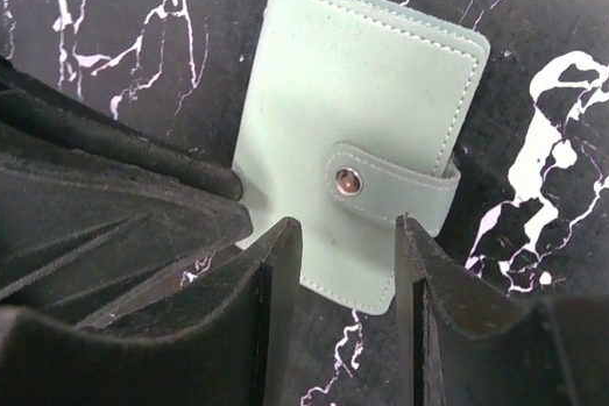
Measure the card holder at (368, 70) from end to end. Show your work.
True size ≈ 10.5 cm
Opposite edges: (315, 290), (384, 1)
Apparent size = √((384 − 315)² + (290 − 1)²) = 297 px
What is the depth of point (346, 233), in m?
0.175
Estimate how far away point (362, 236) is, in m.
0.173
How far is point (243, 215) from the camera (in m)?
0.170
